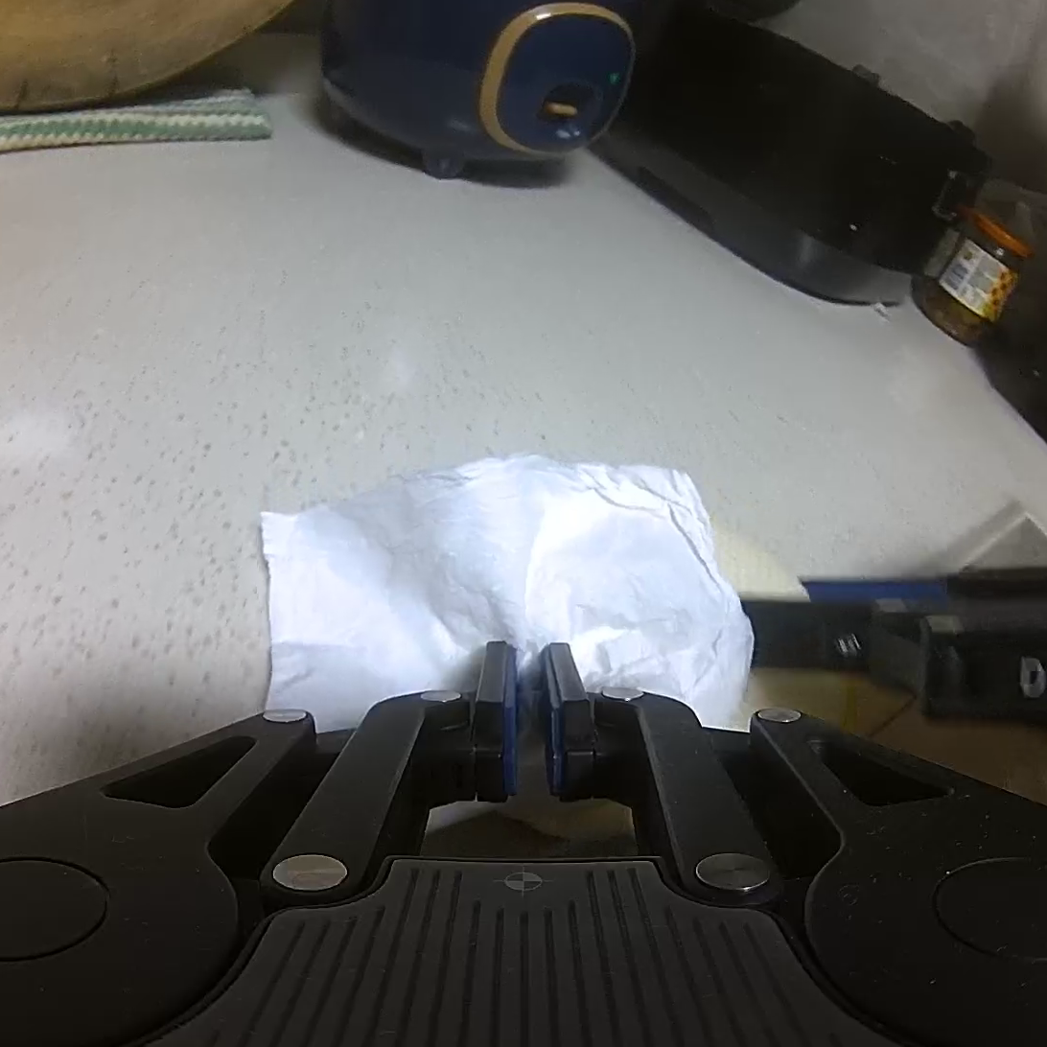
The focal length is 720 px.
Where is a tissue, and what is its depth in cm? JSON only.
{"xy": [509, 569], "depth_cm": 16.2}
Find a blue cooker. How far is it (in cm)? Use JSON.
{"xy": [490, 51], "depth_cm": 36.1}
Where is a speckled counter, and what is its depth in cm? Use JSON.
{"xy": [154, 358], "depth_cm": 23.9}
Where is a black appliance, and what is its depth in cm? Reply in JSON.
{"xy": [787, 175], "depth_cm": 44.3}
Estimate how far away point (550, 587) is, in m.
0.163
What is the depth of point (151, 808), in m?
0.065
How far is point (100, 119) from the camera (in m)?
0.356
